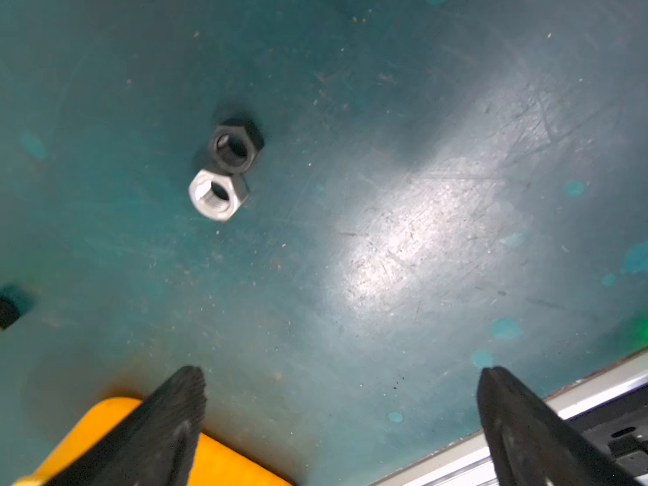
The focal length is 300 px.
<question>how far up or down should you move the gripper, in its own frame, to line up on the paired black nut at pixel (236, 144)?
Options: down 5 cm | up 5 cm</question>
<answer>up 5 cm</answer>
<question>How far must I push the gripper forward so the fingertips line up with the paired black nut at pixel (236, 144)?
Options: 4 cm | 8 cm</question>
<answer>8 cm</answer>
<question>Please say whether the paired black nut at pixel (236, 144) lies to the right of the robot's hand.
Options: Yes | No</question>
<answer>No</answer>
